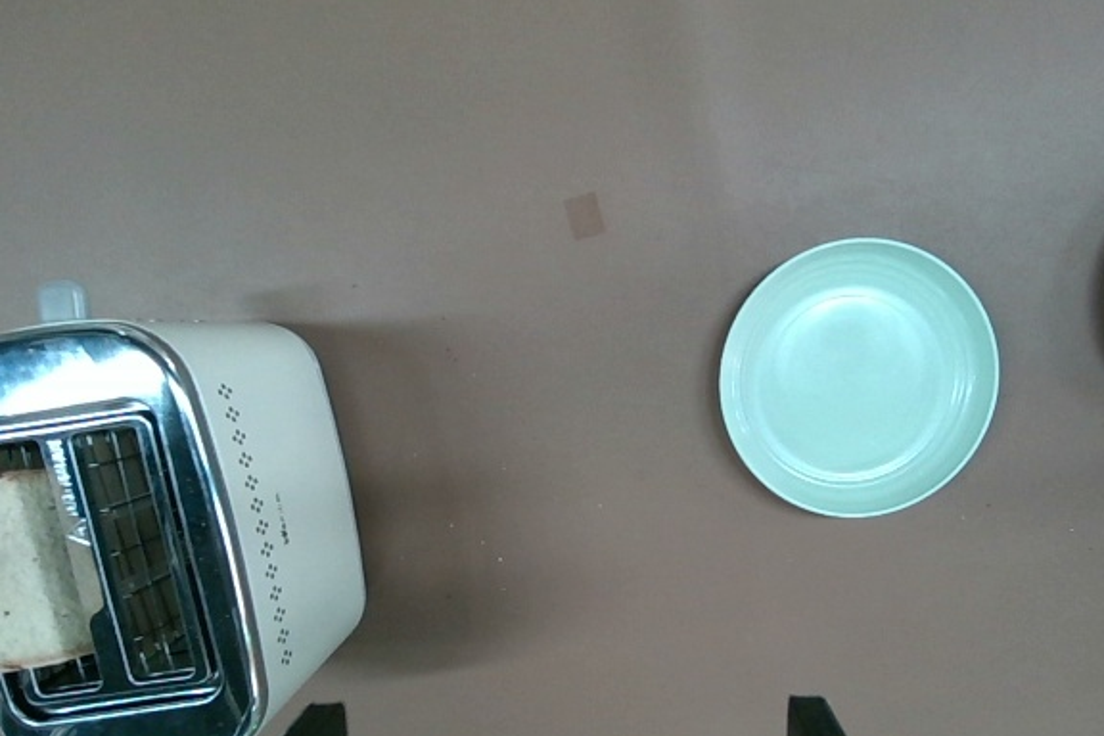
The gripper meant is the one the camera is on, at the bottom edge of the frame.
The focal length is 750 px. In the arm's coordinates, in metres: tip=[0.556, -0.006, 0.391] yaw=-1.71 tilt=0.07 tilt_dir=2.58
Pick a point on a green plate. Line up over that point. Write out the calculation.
Green plate: pixel (857, 365)
Going straight down, the gripper lands at: (622, 436)
Error right in the image ≈ 0.174 m
Error up in the image ≈ 0.052 m
Image right, in the arm's axes = (cos(yaw), sin(yaw)) = (cos(-1.71), sin(-1.71)) = (-0.139, -0.990)
Image up, in the arm's axes = (-sin(yaw), cos(yaw)) = (0.990, -0.139)
Move = error right × image right + error up × image up = 0.174 × (-0.139, -0.990) + 0.052 × (0.990, -0.139) = (0.027, -0.179) m
Goal = tip + move = (0.556, -0.006) + (0.027, -0.179) = (0.583, -0.185) m
Distance to move = √(0.027² + (-0.179)²) = 0.181 m
Already lined up (within 0.02 m)? 0.181 ≥ 0.02, so no
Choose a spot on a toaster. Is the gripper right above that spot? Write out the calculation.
Toaster: pixel (177, 445)
Going straight down, the gripper lands at: (622, 436)
Error right in the image ≈ -0.224 m
Error up in the image ≈ 0.027 m
Image right, in the arm's axes = (cos(yaw), sin(yaw)) = (cos(-1.71), sin(-1.71)) = (-0.139, -0.990)
Image up, in the arm's axes = (-sin(yaw), cos(yaw)) = (0.990, -0.139)
Move = error right × image right + error up × image up = -0.224 × (-0.139, -0.990) + 0.027 × (0.990, -0.139) = (0.058, 0.218) m
Goal = tip + move = (0.556, -0.006) + (0.058, 0.218) = (0.614, 0.212) m
Distance to move = √(0.058² + 0.218²) = 0.226 m
Lined up (within 0.02 m)? 0.226 ≥ 0.02, so no
